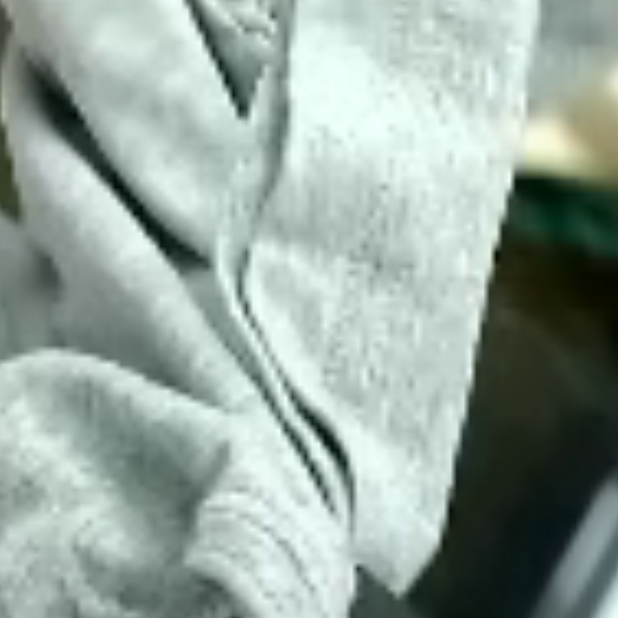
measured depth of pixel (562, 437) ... 87.9 centimetres
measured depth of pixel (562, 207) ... 92.3 centimetres
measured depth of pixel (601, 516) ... 86.2 centimetres
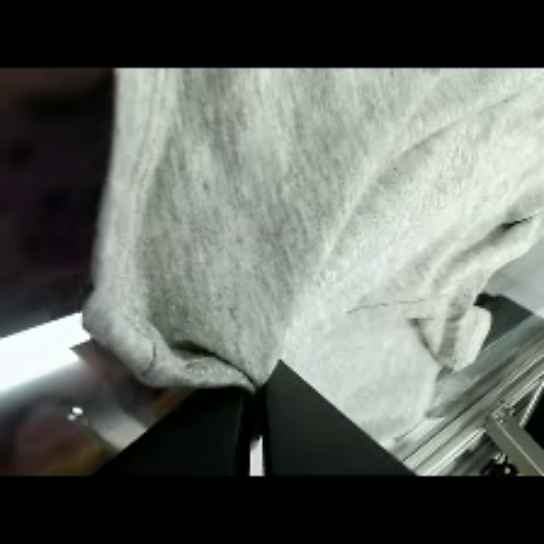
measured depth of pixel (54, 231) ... 14.6 centimetres
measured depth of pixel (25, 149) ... 13.1 centimetres
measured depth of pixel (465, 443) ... 51.3 centimetres
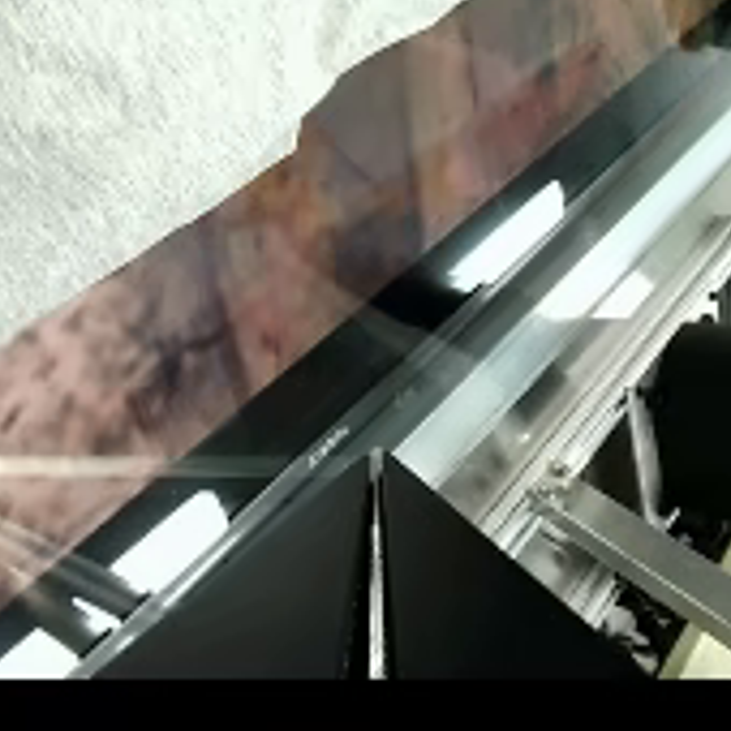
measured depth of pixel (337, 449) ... 50.2 centimetres
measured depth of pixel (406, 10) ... 45.9 centimetres
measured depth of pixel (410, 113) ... 49.9 centimetres
